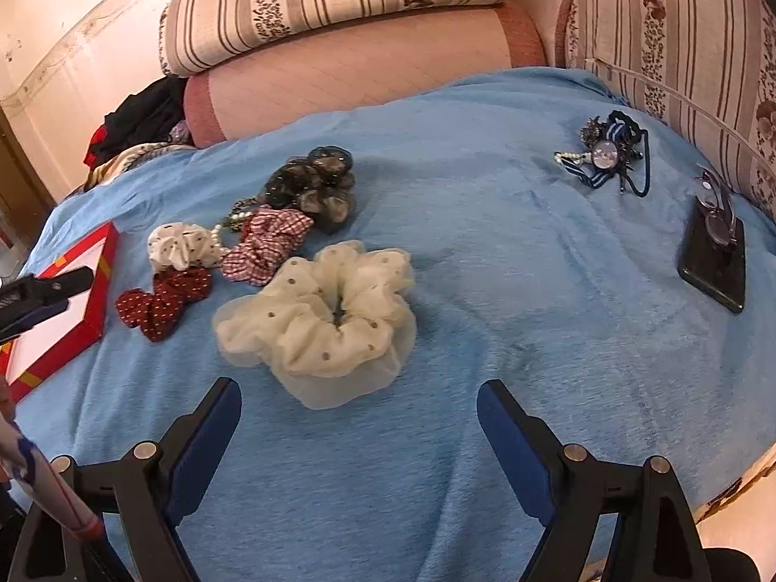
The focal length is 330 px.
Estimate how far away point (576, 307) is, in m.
0.19
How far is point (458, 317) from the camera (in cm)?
20.3
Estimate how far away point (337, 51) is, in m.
0.52
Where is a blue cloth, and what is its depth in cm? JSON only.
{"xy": [549, 286], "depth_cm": 20.8}
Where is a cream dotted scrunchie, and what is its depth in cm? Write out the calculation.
Pixel: (332, 328)
Endpoints: (228, 359), (406, 302)
Apparent span = sqrt((406 - 228)^2 + (359 - 302)^2) = 187 px
Real span: about 11.1 cm
Depth = focal length * real span / apparent span = 330 * 11.1 / 187 = 19.6 cm
